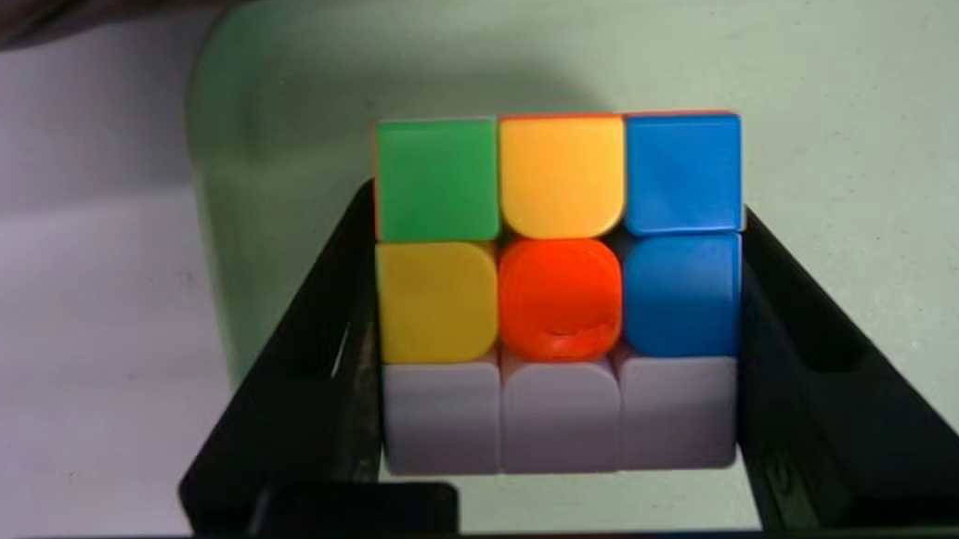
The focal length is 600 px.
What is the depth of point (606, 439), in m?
0.09
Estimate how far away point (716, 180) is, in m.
0.09
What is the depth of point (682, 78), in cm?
14.7
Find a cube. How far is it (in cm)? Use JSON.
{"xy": [559, 285], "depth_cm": 8.8}
